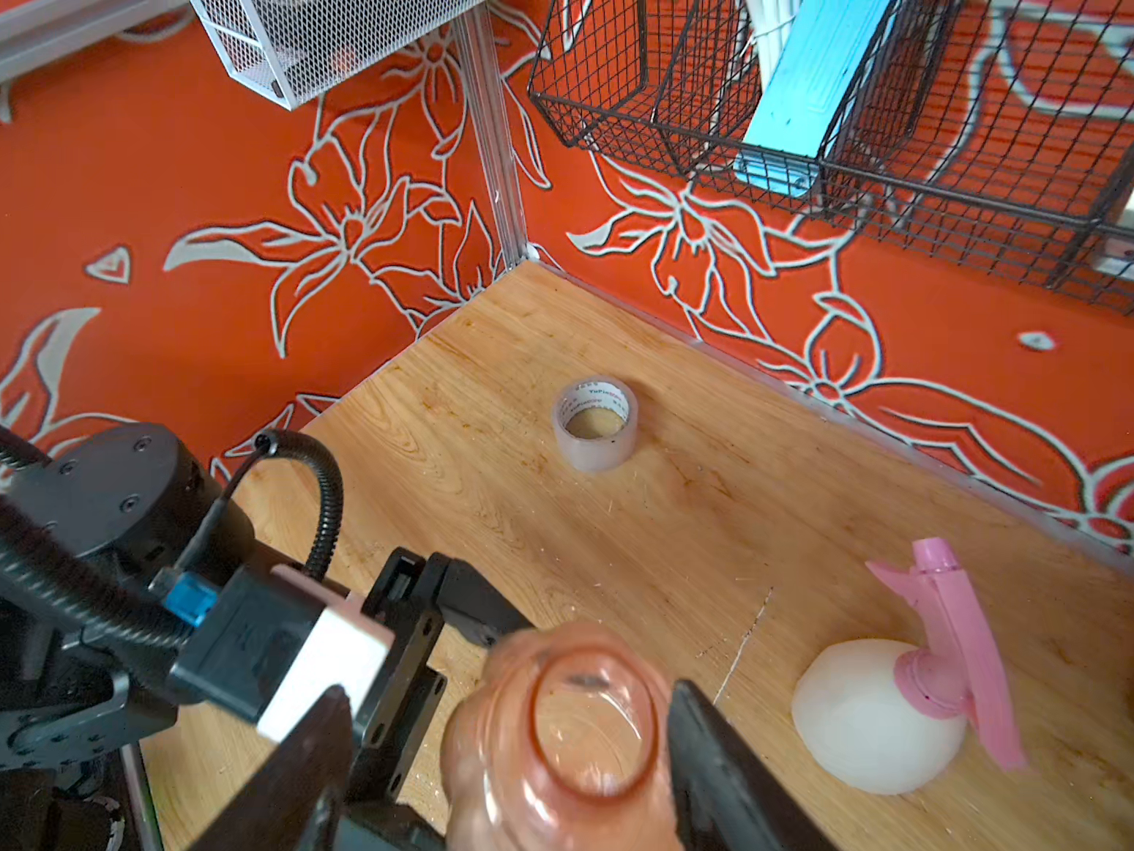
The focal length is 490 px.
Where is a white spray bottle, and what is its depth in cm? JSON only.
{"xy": [885, 697], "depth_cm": 27.7}
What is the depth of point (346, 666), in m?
0.136
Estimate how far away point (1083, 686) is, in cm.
35.9
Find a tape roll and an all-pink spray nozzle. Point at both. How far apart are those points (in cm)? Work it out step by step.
Tape roll: pixel (597, 452), depth ~ 52.3 cm
All-pink spray nozzle: pixel (953, 682), depth ~ 23.9 cm
Offset in the image plane ~ 15.4 cm
Depth offset = 52.3 - 23.9 = 28.4 cm
Distance = sqrt(offset in the image plane**2 + depth offset**2) = sqrt(15.4**2 + 28.4**2) = 32.3 cm
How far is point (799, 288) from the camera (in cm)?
50.3
